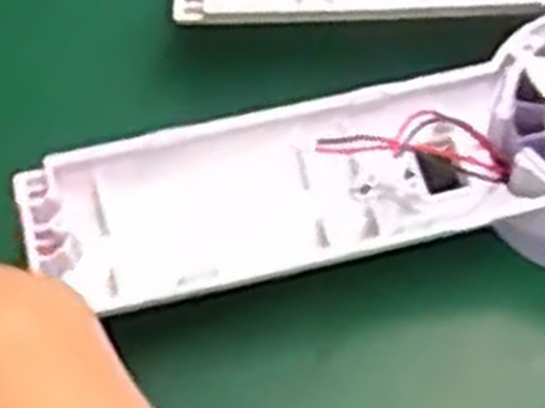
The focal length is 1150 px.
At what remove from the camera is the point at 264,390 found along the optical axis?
0.944 ft

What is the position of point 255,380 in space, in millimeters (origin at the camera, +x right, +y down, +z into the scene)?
(-4, 44, 289)

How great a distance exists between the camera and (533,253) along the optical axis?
28.7cm

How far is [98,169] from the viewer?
275 mm

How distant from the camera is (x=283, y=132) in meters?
0.278

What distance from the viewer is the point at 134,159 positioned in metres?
0.278

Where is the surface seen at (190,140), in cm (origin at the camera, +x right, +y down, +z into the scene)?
(-1.9, -1.5, 27.6)

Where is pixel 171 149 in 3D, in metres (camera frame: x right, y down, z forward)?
(-0.024, -0.013, 0.279)

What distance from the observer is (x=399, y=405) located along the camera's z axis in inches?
11.07

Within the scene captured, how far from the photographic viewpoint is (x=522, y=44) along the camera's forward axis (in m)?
0.289

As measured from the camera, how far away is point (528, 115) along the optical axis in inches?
11.14

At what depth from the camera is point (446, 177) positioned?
28.2cm
